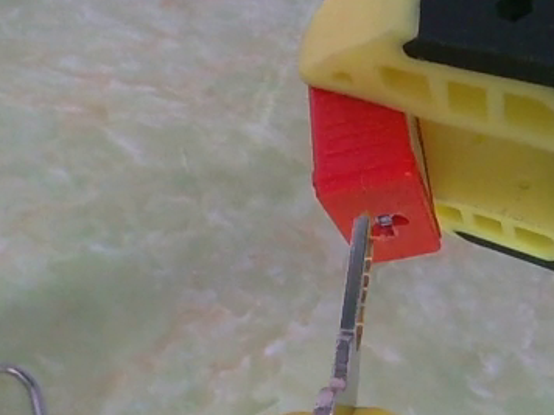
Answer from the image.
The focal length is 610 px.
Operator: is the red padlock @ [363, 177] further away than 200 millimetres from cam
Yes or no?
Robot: No.
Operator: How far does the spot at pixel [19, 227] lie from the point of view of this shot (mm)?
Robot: 333 millimetres.
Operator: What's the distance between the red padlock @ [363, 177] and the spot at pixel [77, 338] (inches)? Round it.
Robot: 9 inches.
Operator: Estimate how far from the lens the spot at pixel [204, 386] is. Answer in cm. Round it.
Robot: 30 centimetres.
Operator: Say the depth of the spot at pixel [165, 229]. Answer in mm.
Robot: 372 millimetres.
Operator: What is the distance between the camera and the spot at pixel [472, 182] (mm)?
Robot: 143 millimetres.
